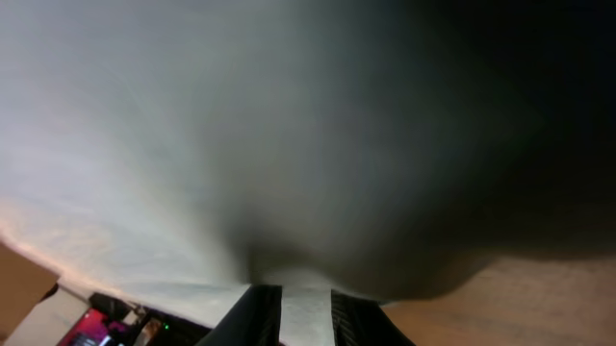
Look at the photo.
In this photo, does the spot at (290, 227) lie less than 20 centimeters from the point the shot was taken from? Answer: yes
Which of these two is further from the camera: the spot at (424, 312), the spot at (393, 239)? Reply in plain English. Answer: That would be the spot at (424, 312).
What's the camera's distance to the spot at (357, 129)? Reply in plain English. Answer: 6.0 centimeters.
the spot at (288, 152) further than 5 centimeters from cam Answer: yes
how far away is the spot at (459, 321) from the camera in this shot
Reply in plain English. Answer: It's 9.3 centimeters away.
Please report the distance between the lens and the spot at (153, 117). Reply in plain English. Answer: The spot at (153, 117) sits about 8.3 centimeters away.
Straight-line distance, the spot at (393, 239) to the spot at (288, 152)? Reply in plain English. Answer: That's roughly 3.4 centimeters.
